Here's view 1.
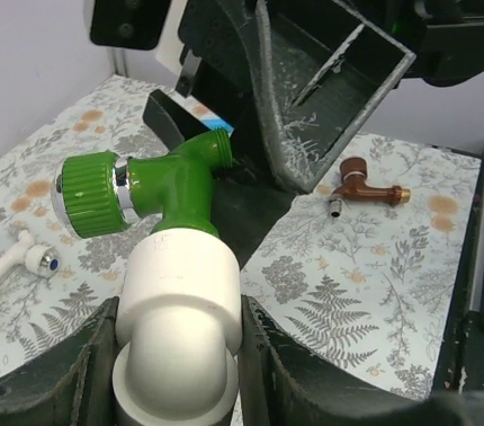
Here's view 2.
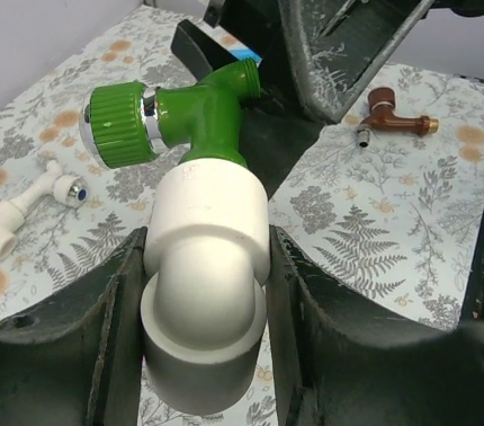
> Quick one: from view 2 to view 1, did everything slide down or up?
down
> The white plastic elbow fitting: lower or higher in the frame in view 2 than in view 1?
higher
